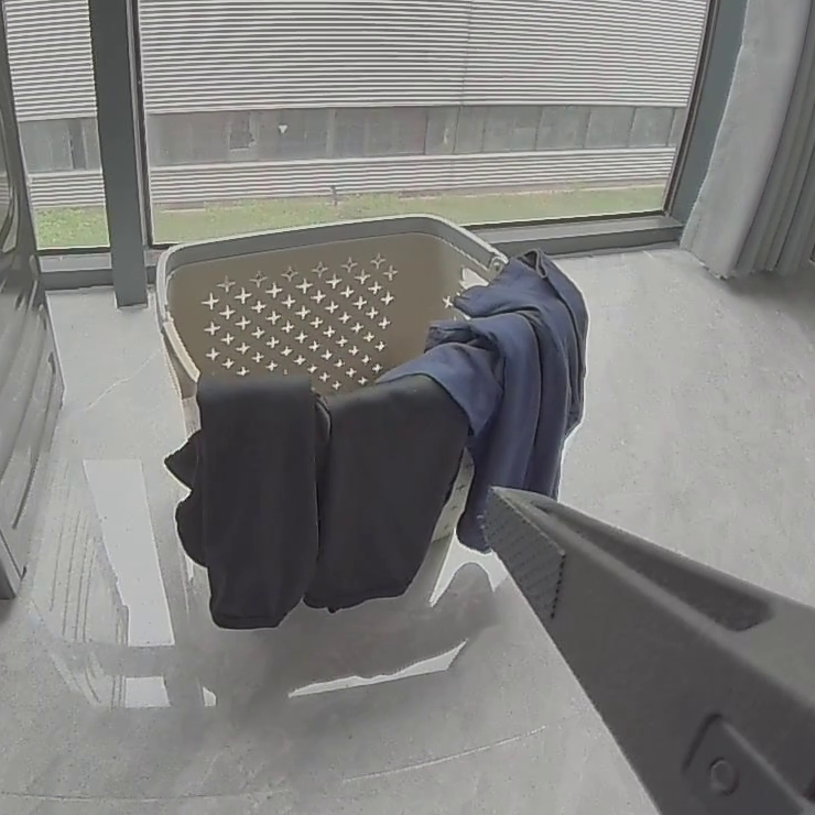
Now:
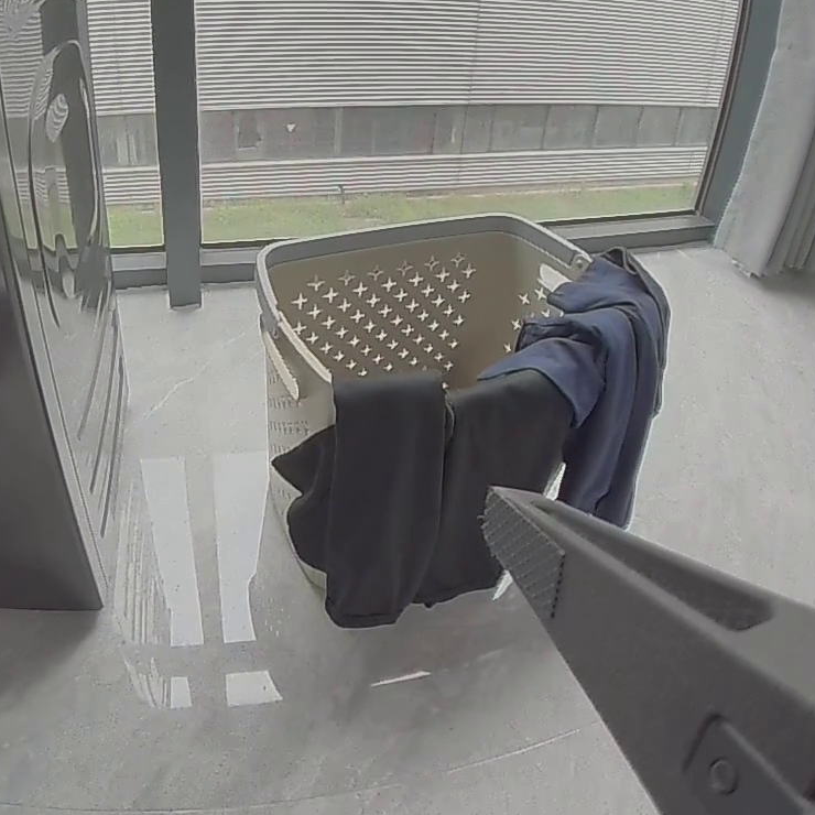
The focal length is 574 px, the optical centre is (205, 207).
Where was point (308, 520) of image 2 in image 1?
[192, 519]
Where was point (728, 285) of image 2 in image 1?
[694, 288]
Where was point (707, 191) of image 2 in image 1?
[676, 190]
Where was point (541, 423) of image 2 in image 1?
[434, 429]
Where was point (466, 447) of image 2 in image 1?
[347, 453]
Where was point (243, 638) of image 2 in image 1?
[150, 633]
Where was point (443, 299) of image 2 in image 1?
[365, 301]
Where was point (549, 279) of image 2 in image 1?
[469, 281]
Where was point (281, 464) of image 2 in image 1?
[171, 463]
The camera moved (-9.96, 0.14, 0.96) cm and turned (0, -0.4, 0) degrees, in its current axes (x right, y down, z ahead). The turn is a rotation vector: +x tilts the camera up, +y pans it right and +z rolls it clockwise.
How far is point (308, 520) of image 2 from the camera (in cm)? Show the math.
Same point in image 1: (192, 519)
Lens distortion: too large to triangulate
Depth ~ 46.4 cm
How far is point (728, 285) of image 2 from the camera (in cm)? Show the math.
Same point in image 1: (694, 288)
Lens distortion: too large to triangulate
Depth ~ 108.1 cm
